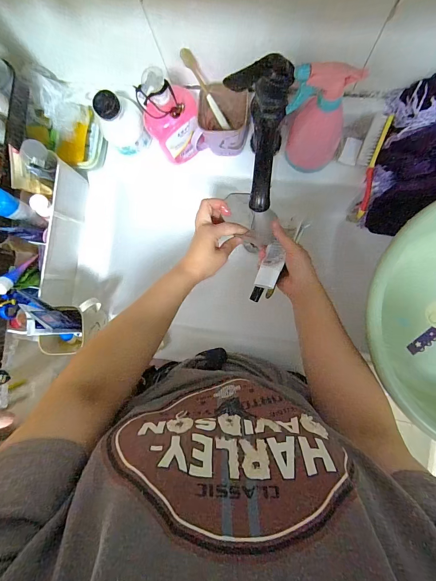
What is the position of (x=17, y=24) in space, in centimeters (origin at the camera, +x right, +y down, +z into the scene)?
(-30.3, -40.2, 44.7)

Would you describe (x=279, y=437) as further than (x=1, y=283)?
No

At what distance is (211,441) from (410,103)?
53.7 centimetres

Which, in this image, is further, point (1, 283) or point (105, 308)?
point (105, 308)

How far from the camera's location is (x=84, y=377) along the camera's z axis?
1.136 feet

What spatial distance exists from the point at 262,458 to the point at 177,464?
0.07m

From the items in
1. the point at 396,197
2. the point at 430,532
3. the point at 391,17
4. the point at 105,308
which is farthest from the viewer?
the point at 105,308

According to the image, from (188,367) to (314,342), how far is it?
189mm

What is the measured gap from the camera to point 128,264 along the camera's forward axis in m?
0.62

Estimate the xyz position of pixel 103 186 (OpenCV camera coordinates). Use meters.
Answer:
(-0.226, -0.206, 0.582)

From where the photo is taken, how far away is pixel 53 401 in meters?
0.32

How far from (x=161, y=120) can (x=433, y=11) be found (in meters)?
0.37

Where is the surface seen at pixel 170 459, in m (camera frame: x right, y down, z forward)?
(-0.035, 0.125, 0.219)

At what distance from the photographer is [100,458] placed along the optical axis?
23.0cm

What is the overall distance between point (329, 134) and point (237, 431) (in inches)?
17.21

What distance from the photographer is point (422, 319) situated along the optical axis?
19.70 inches

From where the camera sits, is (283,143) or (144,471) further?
(283,143)

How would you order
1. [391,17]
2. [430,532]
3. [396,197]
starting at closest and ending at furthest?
1. [430,532]
2. [391,17]
3. [396,197]

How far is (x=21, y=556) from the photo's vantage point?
160 mm

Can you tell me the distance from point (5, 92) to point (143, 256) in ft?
1.09

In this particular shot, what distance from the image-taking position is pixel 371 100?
491mm

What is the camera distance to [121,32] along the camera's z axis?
48.5 centimetres

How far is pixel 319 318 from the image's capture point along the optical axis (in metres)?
0.45
